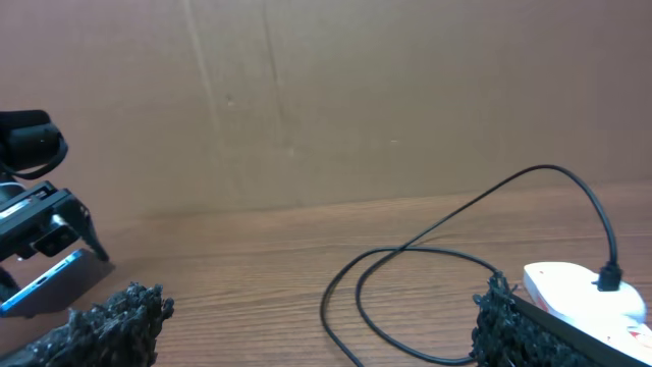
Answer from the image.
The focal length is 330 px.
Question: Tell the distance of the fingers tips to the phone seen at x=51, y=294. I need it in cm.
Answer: approx. 34.9 cm

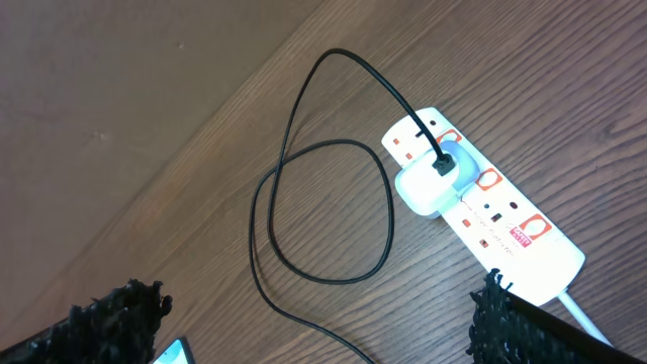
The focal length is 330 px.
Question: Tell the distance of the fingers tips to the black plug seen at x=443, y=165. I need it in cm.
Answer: approx. 21.5 cm

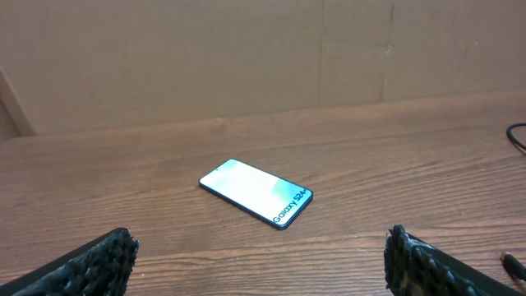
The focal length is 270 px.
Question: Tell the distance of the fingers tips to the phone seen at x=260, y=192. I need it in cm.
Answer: approx. 26.4 cm

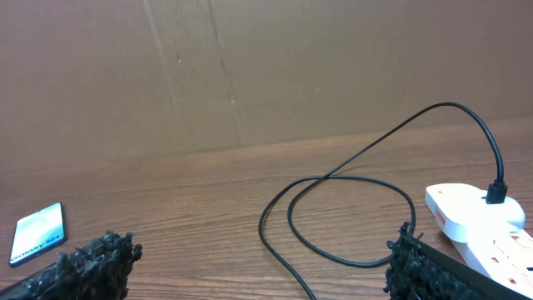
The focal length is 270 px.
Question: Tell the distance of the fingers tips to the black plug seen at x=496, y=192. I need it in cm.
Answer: approx. 28.3 cm

